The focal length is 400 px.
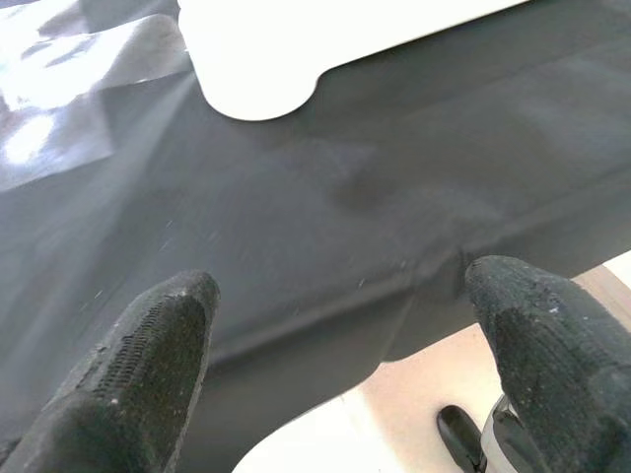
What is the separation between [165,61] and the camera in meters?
0.224

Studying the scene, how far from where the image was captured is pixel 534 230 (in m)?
0.173

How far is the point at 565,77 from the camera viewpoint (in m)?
0.210

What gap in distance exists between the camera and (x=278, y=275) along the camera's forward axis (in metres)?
0.166

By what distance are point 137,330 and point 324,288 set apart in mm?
101

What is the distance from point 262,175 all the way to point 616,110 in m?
0.181

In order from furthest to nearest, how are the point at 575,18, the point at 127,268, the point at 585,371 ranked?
1. the point at 575,18
2. the point at 127,268
3. the point at 585,371

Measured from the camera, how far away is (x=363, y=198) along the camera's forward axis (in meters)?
0.181

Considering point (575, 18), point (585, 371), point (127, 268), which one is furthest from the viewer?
point (575, 18)

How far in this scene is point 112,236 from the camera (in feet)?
0.572

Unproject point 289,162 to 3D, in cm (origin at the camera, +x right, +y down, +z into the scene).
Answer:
(-1.3, -3.7, 19.1)

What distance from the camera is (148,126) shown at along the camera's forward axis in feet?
0.667

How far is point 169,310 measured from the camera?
77mm

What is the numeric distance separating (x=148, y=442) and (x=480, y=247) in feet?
0.480

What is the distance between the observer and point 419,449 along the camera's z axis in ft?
2.470

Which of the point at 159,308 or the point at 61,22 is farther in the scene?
the point at 61,22

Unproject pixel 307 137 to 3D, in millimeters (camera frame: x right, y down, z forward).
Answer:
(-4, -51, 197)

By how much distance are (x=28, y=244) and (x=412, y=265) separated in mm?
166

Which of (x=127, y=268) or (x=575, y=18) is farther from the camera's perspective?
(x=575, y=18)

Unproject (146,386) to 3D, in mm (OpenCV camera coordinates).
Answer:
(-27, 24, 65)

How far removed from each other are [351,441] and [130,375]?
0.799 m

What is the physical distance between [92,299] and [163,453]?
0.112 m

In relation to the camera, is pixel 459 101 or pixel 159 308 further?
pixel 459 101
